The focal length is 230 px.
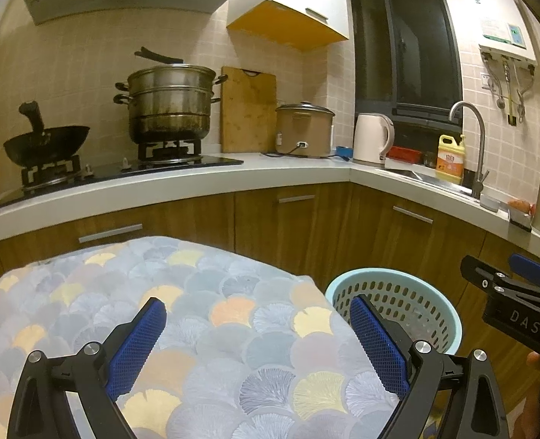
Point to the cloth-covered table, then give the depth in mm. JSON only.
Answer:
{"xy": [198, 295], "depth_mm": 268}

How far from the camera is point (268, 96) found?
111.3cm

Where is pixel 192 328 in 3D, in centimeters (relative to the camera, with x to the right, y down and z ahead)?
(-8.1, 11.4, 21.8)

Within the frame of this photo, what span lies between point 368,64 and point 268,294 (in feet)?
5.322

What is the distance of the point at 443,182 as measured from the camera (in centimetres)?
85.7

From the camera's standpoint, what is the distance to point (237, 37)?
0.923 m

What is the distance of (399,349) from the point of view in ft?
0.207

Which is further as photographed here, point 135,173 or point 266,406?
point 135,173

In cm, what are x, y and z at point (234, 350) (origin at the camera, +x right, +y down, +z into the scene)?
(-3.4, 12.5, 19.8)

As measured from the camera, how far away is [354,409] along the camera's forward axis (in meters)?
0.139

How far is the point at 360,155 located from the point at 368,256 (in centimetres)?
46.1

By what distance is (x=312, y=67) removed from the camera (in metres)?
1.162

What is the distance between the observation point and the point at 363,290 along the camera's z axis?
46.0 centimetres

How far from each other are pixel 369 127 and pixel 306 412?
1.034m

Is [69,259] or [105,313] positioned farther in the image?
[69,259]

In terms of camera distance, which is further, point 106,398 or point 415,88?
point 415,88

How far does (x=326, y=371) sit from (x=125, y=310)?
0.231 meters

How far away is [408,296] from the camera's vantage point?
0.427 meters
